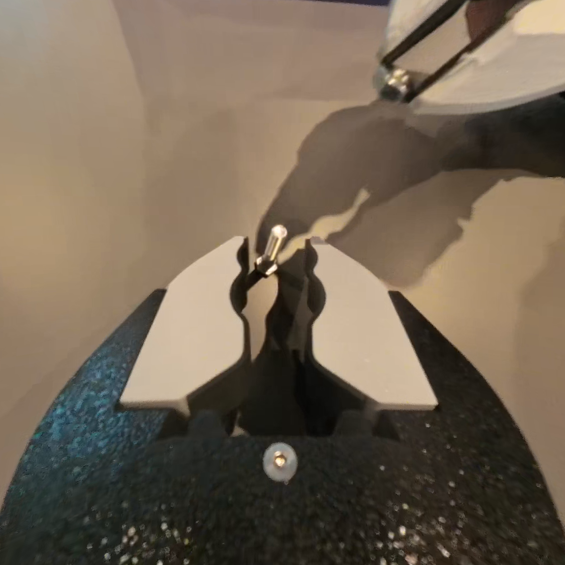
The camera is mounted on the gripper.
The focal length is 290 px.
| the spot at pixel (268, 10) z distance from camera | 0.184 m |
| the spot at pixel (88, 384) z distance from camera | 0.067 m |
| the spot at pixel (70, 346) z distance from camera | 0.125 m |
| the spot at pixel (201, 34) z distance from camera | 0.171 m |
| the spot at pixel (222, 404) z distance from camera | 0.073 m |
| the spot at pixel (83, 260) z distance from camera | 0.132 m |
